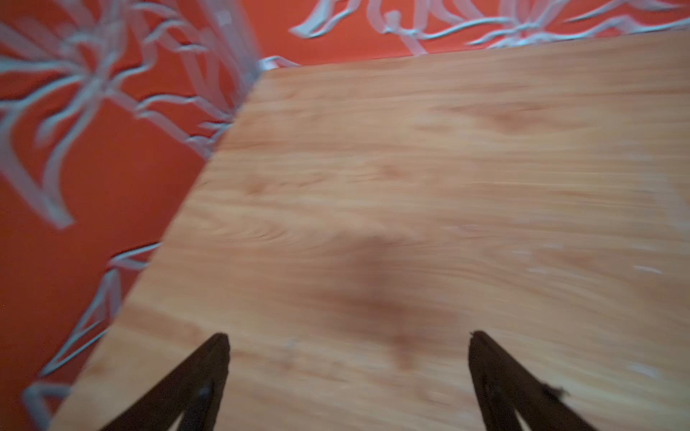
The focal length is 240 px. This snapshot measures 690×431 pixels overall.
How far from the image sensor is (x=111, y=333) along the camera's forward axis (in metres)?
0.269

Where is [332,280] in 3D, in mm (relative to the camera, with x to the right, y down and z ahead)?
(-17, 69, 247)

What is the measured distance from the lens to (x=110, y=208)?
29.9 cm

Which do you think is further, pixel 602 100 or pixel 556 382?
pixel 602 100

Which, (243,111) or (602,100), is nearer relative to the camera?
(602,100)

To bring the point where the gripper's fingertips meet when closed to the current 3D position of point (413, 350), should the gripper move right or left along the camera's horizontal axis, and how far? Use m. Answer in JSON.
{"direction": "right", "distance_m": 0.053}

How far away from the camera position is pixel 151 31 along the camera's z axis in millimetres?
333

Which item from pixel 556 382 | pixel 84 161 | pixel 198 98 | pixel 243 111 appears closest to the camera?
pixel 556 382

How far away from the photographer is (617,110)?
28.4 centimetres

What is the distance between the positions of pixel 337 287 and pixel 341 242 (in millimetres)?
47

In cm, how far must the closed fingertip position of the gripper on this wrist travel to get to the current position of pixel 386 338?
13.2

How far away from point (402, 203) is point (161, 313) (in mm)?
294

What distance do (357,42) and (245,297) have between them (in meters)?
0.416

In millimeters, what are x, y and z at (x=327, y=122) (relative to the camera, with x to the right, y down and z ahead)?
(-33, -127, 381)

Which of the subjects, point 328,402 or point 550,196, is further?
point 550,196

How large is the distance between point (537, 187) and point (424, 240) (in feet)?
0.426

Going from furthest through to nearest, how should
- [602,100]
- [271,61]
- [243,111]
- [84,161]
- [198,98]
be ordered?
[271,61] → [243,111] → [198,98] → [602,100] → [84,161]

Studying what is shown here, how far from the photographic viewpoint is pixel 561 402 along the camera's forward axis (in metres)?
0.063

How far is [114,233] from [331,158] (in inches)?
11.38

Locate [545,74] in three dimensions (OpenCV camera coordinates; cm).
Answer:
(27.8, -17.9, 34.2)

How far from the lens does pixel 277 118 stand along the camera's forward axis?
0.415 meters

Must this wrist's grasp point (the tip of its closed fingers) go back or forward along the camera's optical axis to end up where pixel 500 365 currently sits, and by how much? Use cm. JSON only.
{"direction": "back", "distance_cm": 2.0}

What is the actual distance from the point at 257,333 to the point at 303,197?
152 mm

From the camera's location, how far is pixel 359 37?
1.366 feet

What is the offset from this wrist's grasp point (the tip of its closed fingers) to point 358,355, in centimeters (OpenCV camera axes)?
(0.8, 6.8, 11.2)

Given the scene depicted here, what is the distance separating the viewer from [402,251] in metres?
0.248

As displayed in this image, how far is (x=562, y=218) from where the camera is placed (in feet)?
0.761
